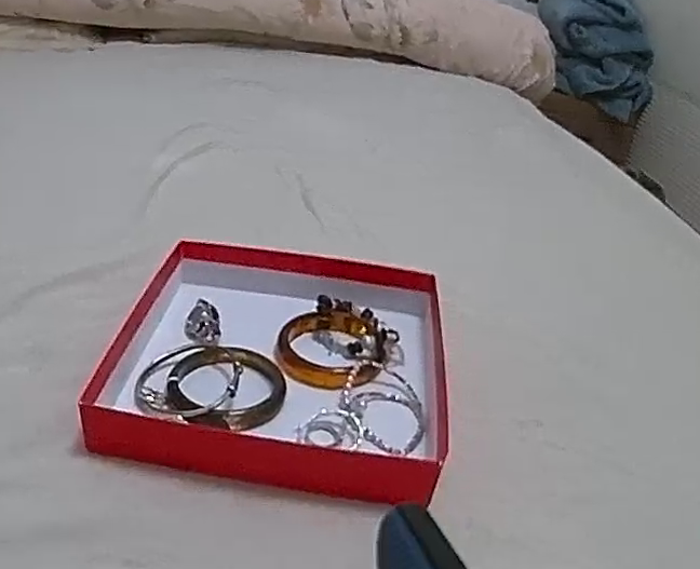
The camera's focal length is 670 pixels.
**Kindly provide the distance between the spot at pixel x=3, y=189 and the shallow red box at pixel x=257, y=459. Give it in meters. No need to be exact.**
0.47m

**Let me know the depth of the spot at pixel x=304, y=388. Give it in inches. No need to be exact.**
17in

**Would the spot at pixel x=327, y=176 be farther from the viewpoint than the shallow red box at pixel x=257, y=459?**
Yes

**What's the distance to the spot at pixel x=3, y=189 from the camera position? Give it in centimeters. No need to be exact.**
63cm

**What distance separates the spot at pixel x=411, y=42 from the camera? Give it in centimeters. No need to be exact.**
137cm

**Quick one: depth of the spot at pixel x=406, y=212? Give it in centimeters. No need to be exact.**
71cm

